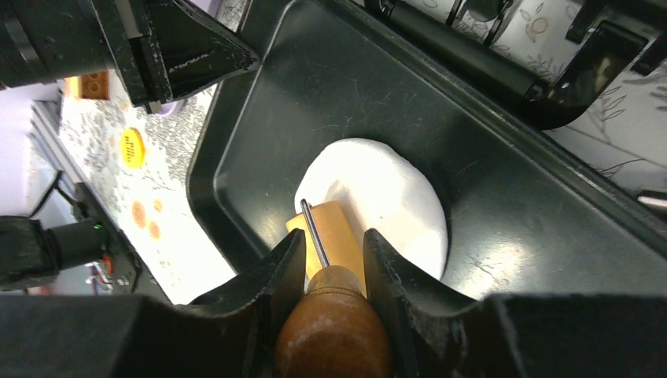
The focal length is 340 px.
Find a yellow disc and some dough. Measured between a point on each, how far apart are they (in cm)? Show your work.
Yellow disc: at (133, 150), depth ≈ 42.5 cm
Dough: at (359, 175), depth ≈ 23.5 cm
Difference across the image ≈ 27.6 cm
Depth difference = 42.5 − 23.5 = 19.0 cm
Total distance = √(difference across the image² + depth difference²) = √(27.6² + 19.0²) = 33.5 cm
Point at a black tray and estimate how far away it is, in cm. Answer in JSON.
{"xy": [552, 232], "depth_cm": 18.6}
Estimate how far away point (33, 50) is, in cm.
17.6
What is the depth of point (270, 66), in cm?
28.5
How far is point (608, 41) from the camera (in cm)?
13.1
